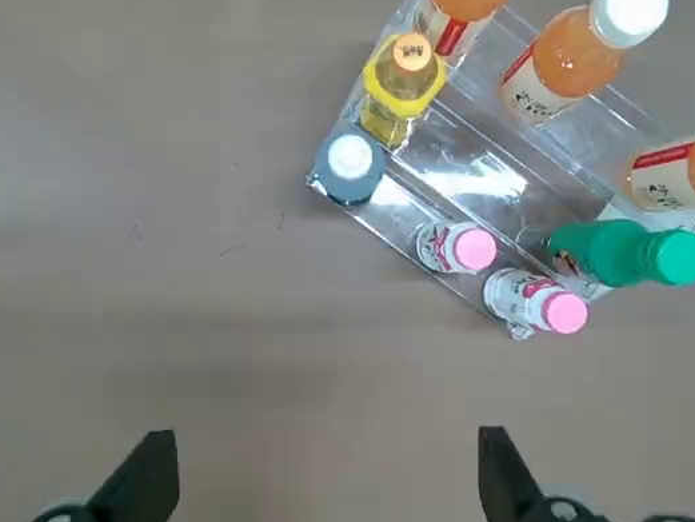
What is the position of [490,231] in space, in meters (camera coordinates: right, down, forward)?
(0.172, -0.036, 0.618)

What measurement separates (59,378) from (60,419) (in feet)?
0.183

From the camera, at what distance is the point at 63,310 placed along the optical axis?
2.281ft

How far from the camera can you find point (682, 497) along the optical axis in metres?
0.701

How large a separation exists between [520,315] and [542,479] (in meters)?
0.296

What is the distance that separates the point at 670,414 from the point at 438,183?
45.6 cm

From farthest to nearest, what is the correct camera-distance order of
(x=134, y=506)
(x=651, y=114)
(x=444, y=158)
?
(x=651, y=114) > (x=444, y=158) > (x=134, y=506)

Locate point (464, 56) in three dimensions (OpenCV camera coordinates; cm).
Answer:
(11.1, -19.4, 48.1)

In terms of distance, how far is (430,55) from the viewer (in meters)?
0.371

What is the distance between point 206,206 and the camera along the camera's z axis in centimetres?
68.9

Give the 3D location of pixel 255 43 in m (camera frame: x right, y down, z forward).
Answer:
(-0.122, -0.288, 0.679)

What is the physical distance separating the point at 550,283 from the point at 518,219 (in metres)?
0.117

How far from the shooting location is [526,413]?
698mm

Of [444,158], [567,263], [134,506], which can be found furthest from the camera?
[444,158]

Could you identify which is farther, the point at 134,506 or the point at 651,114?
the point at 651,114

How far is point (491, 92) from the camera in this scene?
0.487 meters

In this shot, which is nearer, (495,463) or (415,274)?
(495,463)

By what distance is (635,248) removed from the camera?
1.404 feet

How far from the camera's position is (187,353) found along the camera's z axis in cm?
69.7

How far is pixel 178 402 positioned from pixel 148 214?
0.254m

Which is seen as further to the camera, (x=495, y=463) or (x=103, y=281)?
(x=103, y=281)

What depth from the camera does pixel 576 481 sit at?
70.1 cm

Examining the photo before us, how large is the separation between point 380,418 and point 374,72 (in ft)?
1.520
